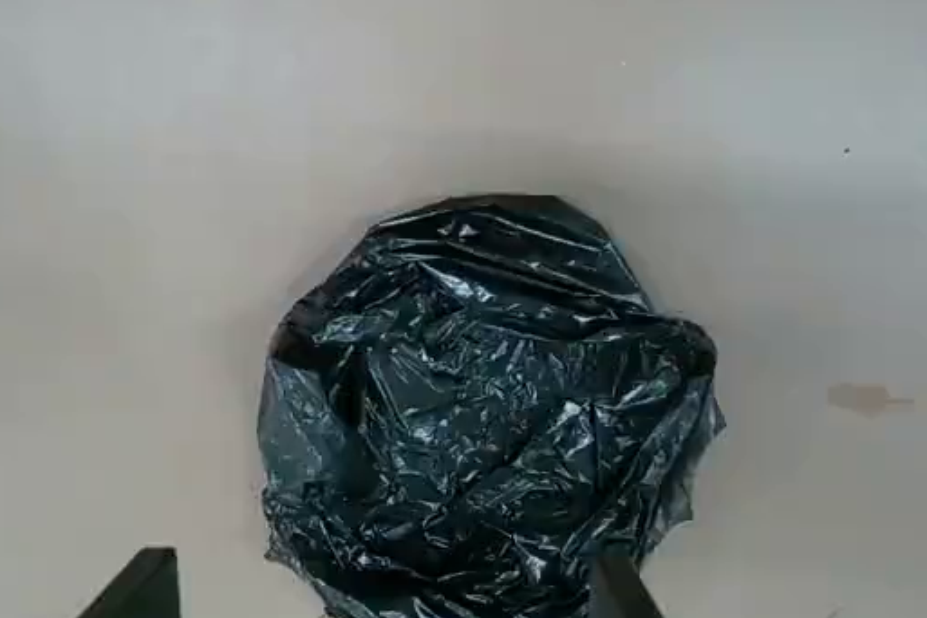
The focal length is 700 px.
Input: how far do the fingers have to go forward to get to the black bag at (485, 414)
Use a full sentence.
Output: The forward distance from the fingertips along the gripper's axis to the black bag at (485, 414) is 38 centimetres.
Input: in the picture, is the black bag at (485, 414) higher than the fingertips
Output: Yes.
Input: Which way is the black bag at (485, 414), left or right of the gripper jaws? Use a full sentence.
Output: The black bag at (485, 414) is positioned to the gripper's right.
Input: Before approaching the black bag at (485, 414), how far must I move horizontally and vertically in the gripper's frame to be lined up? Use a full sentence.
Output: The in-plane displacement from the gripper axis to the black bag at (485, 414) amounts to 5 centimetres right and 6 centimetres down.
